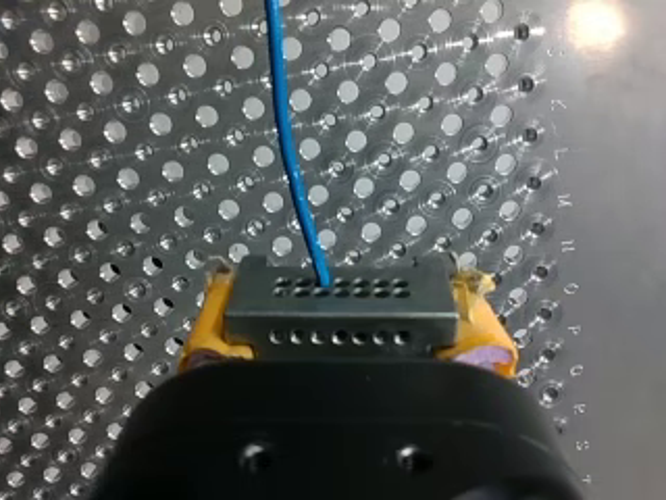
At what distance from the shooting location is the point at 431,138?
0.261 metres

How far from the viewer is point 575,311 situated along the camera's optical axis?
279 millimetres

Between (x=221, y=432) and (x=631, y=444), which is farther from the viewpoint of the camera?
(x=631, y=444)

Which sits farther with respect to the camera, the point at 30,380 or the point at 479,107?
the point at 30,380

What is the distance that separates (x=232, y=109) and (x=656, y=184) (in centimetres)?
18.1

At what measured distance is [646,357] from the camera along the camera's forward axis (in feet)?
0.928

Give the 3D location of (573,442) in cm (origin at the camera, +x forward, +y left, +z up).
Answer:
(29.7, -11.5, -9.2)

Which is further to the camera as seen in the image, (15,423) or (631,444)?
(15,423)

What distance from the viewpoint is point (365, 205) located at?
0.271 metres

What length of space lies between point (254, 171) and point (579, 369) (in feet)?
0.568

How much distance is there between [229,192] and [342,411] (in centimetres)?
20.6

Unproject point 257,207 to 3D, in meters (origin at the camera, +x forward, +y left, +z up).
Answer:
(0.274, 0.033, 0.019)

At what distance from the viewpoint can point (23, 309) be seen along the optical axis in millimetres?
296

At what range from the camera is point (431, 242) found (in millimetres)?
274

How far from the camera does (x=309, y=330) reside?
11.8 cm

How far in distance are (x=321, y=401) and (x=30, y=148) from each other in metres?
0.243

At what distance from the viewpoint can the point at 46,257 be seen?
0.288 meters

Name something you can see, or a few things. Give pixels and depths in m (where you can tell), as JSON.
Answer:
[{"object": "blue cable", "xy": [288, 146]}, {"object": "connector", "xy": [336, 303]}, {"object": "table", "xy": [55, 157], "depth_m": 0.273}]
